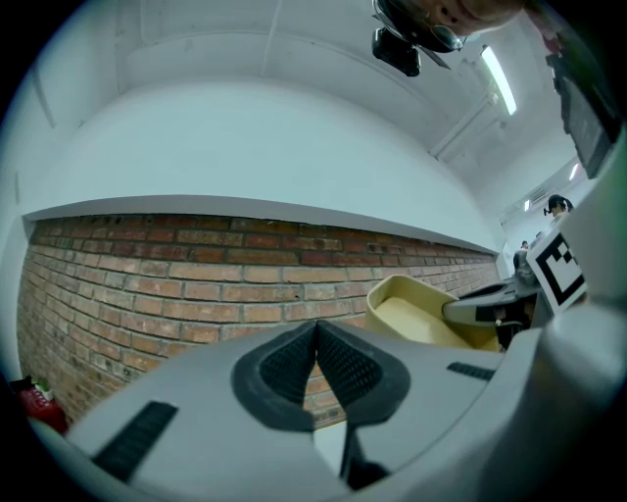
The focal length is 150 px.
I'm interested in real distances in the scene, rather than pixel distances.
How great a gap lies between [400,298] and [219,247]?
481mm

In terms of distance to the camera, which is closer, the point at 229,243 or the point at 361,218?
the point at 229,243

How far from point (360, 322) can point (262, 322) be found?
1.043ft

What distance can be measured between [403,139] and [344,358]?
184.2 centimetres

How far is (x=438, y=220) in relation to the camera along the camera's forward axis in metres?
0.69

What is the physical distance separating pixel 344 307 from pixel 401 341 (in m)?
0.43

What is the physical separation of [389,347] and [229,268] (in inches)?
17.54

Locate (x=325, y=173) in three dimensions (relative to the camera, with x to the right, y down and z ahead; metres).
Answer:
(0.043, -0.271, 0.483)

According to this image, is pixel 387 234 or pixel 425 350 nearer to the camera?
pixel 425 350

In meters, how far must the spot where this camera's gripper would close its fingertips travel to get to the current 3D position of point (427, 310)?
0.18

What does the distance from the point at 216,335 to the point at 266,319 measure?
0.15m

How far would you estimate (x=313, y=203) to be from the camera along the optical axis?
412 mm

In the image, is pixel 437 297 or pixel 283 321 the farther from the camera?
pixel 283 321

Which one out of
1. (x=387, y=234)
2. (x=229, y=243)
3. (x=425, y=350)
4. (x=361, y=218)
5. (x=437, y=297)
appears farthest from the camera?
(x=387, y=234)

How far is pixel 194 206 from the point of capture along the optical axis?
346mm

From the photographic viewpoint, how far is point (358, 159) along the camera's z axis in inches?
23.87

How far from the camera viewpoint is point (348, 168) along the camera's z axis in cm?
54.5

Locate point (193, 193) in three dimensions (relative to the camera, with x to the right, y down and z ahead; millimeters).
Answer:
(-307, -145, 305)

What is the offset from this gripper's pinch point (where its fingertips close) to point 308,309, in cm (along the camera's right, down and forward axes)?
(-2.4, 12.7, 32.2)

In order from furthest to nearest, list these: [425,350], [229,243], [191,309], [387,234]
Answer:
[387,234], [229,243], [191,309], [425,350]

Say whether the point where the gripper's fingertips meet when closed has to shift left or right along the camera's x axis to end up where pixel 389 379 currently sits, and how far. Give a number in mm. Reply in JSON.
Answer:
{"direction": "right", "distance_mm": 22}

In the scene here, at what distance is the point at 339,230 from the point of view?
0.58 meters

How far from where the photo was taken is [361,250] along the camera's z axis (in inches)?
22.97

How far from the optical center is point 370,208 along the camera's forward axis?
19.34 inches

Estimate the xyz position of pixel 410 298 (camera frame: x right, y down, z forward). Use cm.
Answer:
(14.8, 7.4, 19.6)

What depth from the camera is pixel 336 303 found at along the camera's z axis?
0.47m

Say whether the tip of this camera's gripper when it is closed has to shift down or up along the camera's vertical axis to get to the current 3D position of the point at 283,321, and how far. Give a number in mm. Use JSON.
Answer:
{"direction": "down", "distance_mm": 152}
